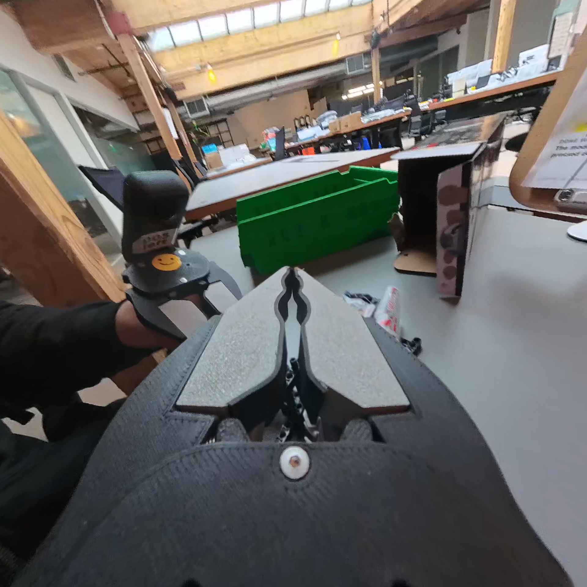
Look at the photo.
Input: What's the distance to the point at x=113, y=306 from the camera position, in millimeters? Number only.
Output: 278
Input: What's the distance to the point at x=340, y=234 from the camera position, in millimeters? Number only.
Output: 428
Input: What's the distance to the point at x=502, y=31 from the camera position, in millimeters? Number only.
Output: 4275
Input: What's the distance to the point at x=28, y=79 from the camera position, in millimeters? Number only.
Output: 3213
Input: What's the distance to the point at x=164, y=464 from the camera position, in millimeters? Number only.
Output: 49
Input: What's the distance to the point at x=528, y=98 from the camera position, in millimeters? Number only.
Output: 1452
